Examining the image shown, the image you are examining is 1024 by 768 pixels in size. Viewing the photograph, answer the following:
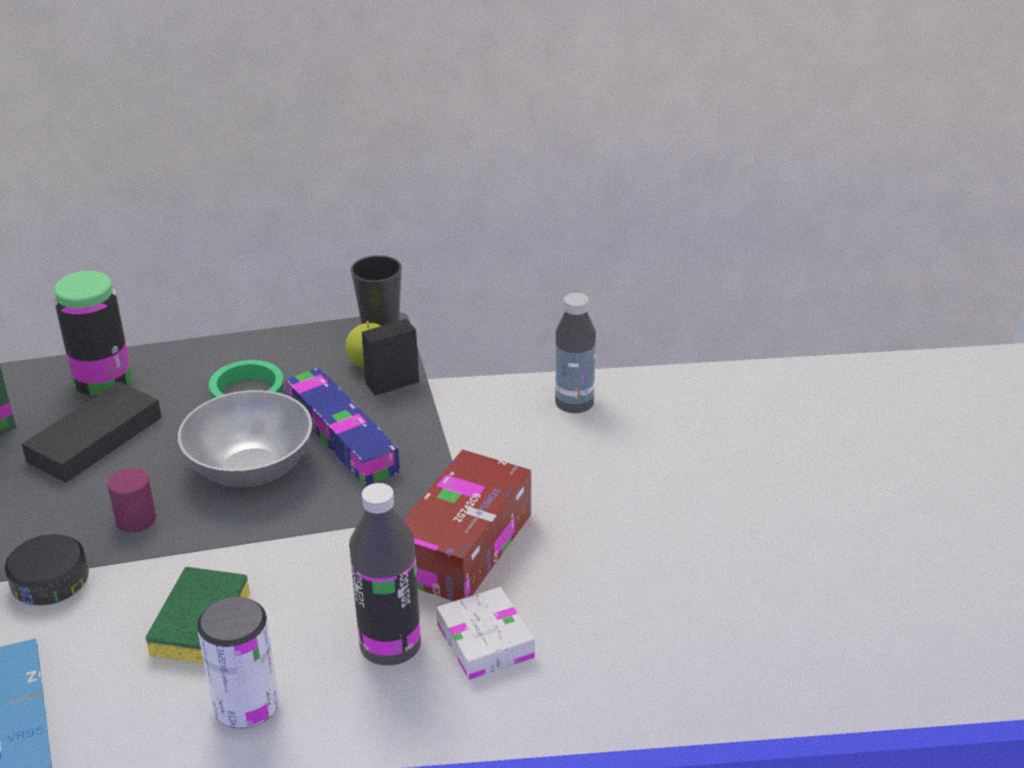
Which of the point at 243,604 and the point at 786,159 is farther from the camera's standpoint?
the point at 786,159

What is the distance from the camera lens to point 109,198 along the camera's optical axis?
6.986ft

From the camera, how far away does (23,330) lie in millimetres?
2245

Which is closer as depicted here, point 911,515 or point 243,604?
point 243,604

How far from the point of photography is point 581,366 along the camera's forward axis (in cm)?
182.3

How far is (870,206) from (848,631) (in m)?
0.907

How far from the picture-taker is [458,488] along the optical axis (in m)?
1.638

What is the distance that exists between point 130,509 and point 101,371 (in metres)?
0.281

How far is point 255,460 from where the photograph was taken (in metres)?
1.785

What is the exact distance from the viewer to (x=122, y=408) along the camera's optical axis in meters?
1.832

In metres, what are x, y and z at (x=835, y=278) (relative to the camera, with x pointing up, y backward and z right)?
(0.167, -2.321, 0.514)

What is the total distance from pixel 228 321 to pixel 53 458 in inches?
22.06

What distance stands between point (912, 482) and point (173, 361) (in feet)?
3.187

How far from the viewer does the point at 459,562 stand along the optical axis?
5.081ft

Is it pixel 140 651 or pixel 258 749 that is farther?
pixel 140 651

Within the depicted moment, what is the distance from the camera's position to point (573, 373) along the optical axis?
1829 mm

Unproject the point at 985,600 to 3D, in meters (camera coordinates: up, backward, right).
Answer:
(-0.234, -1.580, 0.512)

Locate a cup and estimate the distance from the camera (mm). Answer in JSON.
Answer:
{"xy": [377, 288], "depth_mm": 1936}
